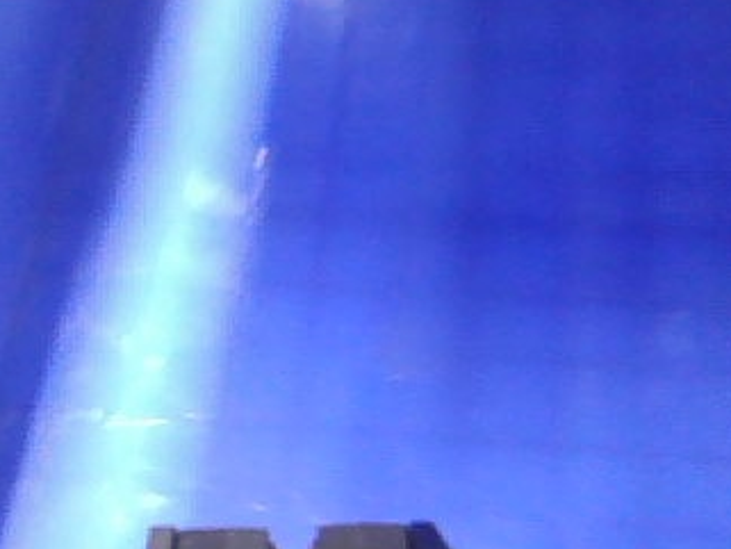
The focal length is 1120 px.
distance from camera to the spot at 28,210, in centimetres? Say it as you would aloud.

Forty-five centimetres.

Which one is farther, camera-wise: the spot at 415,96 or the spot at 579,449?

The spot at 415,96.

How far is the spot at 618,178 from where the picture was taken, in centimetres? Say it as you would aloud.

Forty-seven centimetres.

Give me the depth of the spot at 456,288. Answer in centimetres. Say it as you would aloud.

Forty-four centimetres.

